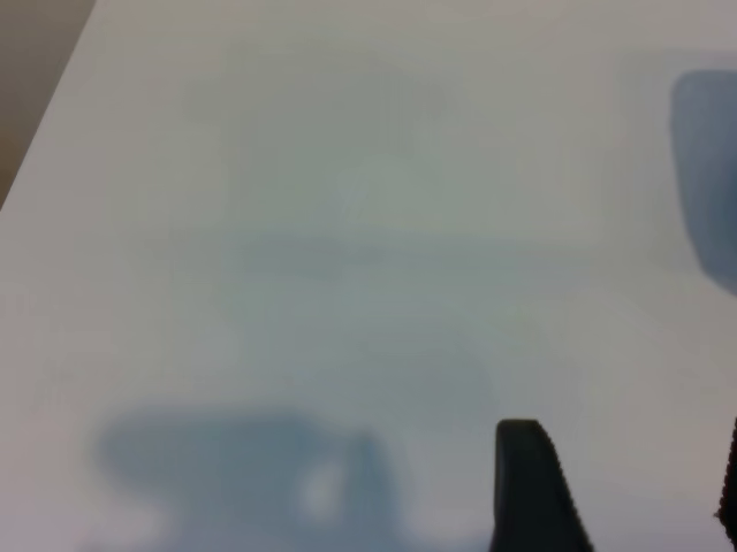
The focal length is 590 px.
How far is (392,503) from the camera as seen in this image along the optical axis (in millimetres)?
287

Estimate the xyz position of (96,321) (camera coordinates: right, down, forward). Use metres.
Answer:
(-0.153, 0.033, 0.328)

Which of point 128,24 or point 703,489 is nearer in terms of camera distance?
point 703,489

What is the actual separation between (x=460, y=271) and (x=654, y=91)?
0.744 feet

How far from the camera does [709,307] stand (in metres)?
0.35

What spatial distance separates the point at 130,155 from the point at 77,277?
0.09 meters

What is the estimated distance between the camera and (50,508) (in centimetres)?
27.7

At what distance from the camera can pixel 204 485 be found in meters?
0.29

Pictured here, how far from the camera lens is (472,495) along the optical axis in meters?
0.29

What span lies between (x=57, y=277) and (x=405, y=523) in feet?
0.77

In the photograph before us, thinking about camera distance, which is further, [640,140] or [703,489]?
[640,140]

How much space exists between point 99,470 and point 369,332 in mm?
149

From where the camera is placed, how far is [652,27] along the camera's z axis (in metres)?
0.49

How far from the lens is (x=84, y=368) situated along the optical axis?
1.029 feet

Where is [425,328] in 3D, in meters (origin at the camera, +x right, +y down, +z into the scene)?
(0.028, 0.038, 0.337)

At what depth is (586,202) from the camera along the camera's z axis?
15.35 inches

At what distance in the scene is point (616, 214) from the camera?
386mm

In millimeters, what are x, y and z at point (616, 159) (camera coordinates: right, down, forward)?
(166, -70, 412)

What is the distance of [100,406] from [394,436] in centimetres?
15.0

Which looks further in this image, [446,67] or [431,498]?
[446,67]

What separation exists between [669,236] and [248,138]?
0.28 metres
